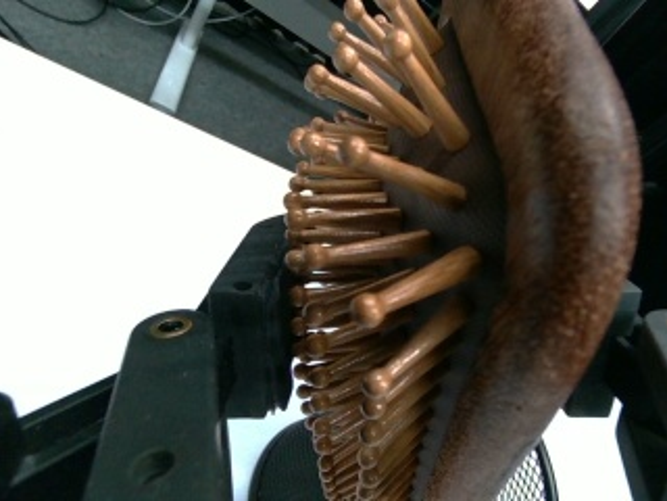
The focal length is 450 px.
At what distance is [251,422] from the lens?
0.223 m

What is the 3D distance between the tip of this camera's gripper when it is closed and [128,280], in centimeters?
17.1

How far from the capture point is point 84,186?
0.247m

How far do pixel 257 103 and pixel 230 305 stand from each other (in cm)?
163.7

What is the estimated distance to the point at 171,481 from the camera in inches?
1.87

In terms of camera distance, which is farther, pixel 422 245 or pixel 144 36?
pixel 144 36

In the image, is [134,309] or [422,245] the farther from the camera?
[134,309]

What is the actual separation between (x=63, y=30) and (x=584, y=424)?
4.883 feet

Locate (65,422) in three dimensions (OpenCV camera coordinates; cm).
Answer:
(-3.7, 2.4, 6.6)

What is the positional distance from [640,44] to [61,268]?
1.460 metres

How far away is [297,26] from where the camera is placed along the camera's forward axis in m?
1.494

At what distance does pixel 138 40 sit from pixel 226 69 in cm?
28.8

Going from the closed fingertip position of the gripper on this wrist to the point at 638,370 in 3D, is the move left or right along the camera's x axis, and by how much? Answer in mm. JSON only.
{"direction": "right", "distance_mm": 28}

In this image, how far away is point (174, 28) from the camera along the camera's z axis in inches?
61.74

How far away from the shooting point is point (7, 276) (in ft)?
0.662

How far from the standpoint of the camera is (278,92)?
172.5 cm

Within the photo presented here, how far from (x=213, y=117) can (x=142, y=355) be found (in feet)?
4.777

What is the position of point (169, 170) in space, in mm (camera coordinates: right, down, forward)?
(-109, -54, 317)

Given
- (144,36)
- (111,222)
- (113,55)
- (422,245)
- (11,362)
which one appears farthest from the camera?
(144,36)

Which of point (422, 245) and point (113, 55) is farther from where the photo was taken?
point (113, 55)

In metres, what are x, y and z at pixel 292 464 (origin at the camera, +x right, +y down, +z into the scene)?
(-0.018, 0.098, 0.210)

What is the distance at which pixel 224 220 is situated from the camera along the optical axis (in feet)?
0.955

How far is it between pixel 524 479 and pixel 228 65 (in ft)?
5.587

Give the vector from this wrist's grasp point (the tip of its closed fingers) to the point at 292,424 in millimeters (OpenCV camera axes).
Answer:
(-40, 86, 121)

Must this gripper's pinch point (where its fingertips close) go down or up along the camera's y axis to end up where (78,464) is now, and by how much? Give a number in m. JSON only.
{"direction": "down", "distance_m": 0.026}

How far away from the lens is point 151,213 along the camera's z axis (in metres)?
0.262

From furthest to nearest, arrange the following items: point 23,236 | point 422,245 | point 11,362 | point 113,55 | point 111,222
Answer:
point 113,55 → point 111,222 → point 23,236 → point 11,362 → point 422,245
